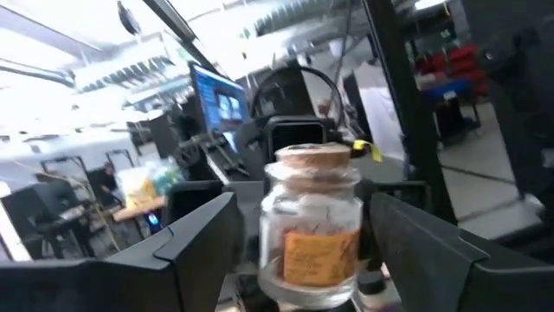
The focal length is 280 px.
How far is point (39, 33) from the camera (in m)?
3.38
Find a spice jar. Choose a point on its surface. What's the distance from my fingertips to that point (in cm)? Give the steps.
Where the fingertips would meet: at (305, 207), depth: about 11.0 cm
Spice jar: at (310, 219), depth: about 9.4 cm
Ahead = object depth - fingertip depth = 9.4 - 11.0 = -1.6 cm
Right of the fingertips: about 0.0 cm
Down from the fingertips: about 0.1 cm
Straight-line distance = sqrt(ahead^2 + right^2 + down^2) = sqrt((-1.6)^2 + 0.0^2 + 0.1^2) = 1.6 cm
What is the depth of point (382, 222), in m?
0.10
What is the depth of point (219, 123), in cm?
105.6
